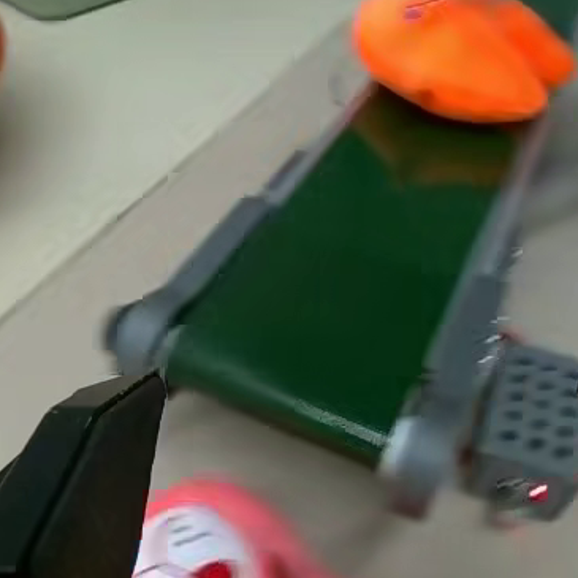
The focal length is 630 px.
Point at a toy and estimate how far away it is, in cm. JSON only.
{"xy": [455, 49], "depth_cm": 28.6}
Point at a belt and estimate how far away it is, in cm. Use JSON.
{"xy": [358, 279], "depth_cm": 22.8}
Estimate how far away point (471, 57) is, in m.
0.285
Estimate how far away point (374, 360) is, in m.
0.204
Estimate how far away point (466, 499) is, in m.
0.242
